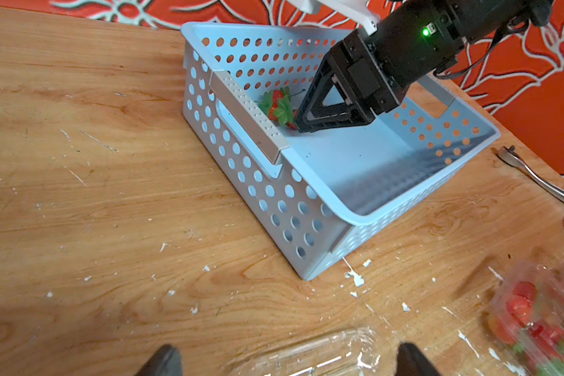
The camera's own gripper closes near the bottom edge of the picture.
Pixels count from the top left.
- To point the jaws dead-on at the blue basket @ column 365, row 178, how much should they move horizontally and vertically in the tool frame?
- right 8.4 centimeters, down 7.3 centimeters
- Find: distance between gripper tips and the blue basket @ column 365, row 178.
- approximately 27.5 centimeters
